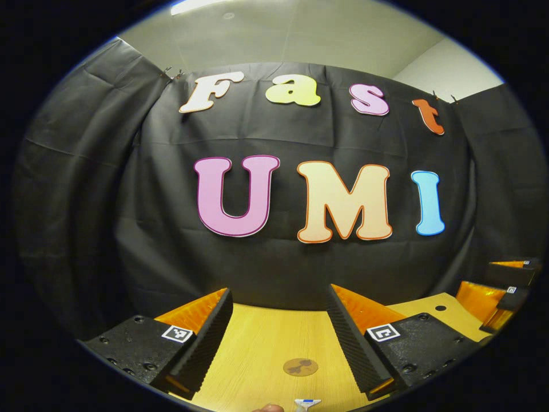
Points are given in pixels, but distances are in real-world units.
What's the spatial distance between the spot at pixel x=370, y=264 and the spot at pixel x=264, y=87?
about 94.3 centimetres
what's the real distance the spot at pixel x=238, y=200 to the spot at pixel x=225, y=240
about 16.0 centimetres
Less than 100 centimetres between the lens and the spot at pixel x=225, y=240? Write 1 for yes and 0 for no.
1
